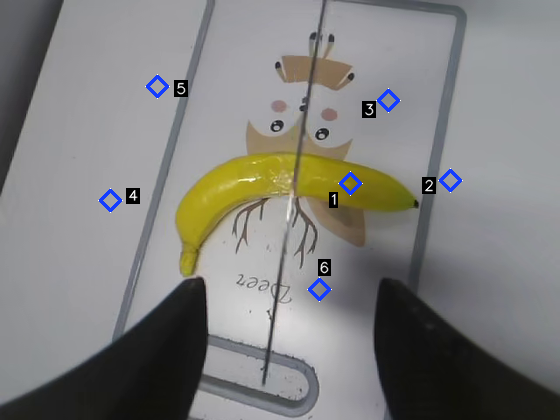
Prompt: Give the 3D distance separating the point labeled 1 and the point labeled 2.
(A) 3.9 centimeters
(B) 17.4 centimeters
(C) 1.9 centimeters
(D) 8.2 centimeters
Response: D

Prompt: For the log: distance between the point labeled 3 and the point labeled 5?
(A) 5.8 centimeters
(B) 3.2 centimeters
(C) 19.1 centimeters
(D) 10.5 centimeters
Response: C

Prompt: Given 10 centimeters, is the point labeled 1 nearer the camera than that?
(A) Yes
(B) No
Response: B

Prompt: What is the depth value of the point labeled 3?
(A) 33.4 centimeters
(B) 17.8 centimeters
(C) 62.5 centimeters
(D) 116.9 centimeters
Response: A

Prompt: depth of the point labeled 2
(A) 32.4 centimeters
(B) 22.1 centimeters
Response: A

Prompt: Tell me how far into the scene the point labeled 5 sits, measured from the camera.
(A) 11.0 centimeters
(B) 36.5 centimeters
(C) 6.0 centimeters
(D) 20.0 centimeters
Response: B

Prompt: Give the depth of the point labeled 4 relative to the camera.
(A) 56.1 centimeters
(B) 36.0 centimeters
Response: B

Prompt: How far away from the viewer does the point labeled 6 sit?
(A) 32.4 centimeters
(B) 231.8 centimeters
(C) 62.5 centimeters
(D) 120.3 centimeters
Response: A

